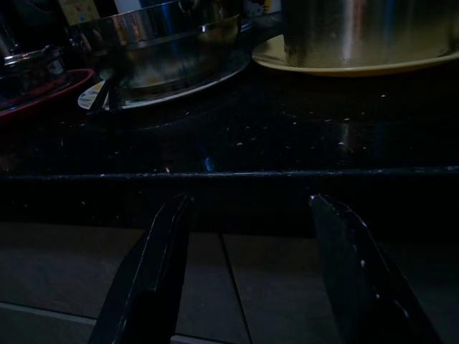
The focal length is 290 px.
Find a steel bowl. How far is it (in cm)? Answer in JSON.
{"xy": [165, 43], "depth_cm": 24.9}
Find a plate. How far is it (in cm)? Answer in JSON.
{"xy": [268, 54], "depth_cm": 29.6}
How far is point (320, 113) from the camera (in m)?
0.206
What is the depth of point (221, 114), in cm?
24.2
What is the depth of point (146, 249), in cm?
7.4
